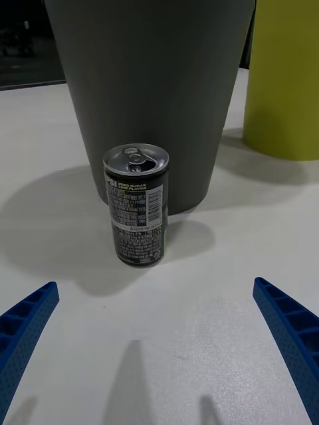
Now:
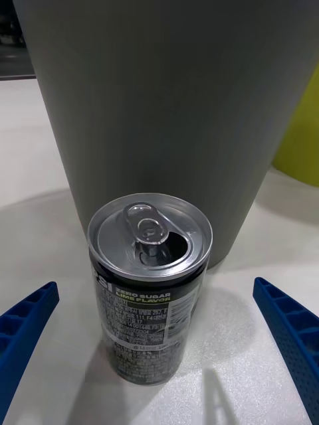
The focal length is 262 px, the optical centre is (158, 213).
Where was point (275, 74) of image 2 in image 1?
[203, 73]
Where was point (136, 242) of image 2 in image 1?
[129, 164]
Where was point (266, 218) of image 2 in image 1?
[234, 180]
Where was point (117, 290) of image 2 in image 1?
[119, 184]
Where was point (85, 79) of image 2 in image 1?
[99, 81]
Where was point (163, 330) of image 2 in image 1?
[145, 213]
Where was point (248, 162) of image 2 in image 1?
[199, 127]
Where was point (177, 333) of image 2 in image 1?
[154, 219]
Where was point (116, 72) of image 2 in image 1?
[116, 76]
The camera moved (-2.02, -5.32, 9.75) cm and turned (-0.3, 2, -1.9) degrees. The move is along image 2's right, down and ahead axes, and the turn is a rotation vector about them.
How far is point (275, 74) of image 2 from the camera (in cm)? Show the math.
In image 1: (203, 73)
Lens distortion: small
Without the rotation = (203, 73) rotated by (0.3, -2, 1.9) degrees = (198, 73)
Shift in x = 198 - 275 = -77 px
Pixels from centre = 198 - 158 = 40 px
Depth = (focal length · move right - pixels from centre · move ahead) / shift = (262 · (-2.02) - 40 · 9.75) / (-77) = (-529.24 - 390) / (-77) = -919.24 / (-77) = 11.9 cm
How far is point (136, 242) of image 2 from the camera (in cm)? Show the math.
In image 1: (129, 164)
Lens distortion: small
Without the rotation = (129, 164) rotated by (0.3, -2, 1.9) degrees = (121, 161)
Shift in y = 161 - 242 = -81 px
Pixels from centre = 161 - 213 = -52 px
Depth = (focal length · move down - pixels from centre · move ahead) / shift = (262 · (-5.32) - (-52) · 9.75) / (-81) = (-1393.84 - (-507)) / (-81) = -886.84 / (-81) = 10.9 cm
